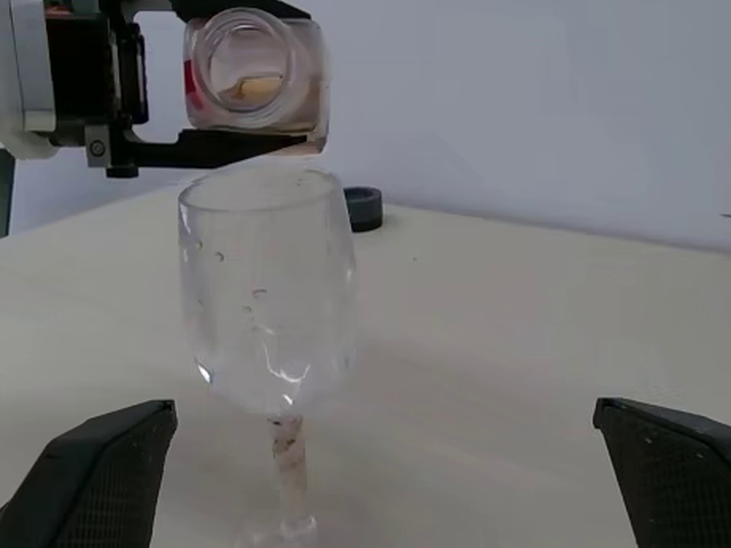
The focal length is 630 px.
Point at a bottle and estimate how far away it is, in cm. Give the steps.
Pixel: (258, 73)
Edge pixels: (185, 81), (328, 81)
Apparent size = 328 − 185 = 143 px
True size ≈ 5.5 cm
Depth = focal length × true size ÷ apparent size = 630 × 5.5 ÷ 143 = 24.2 cm
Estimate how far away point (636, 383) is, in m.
0.416
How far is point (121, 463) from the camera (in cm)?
7.9
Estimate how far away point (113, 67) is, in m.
0.241
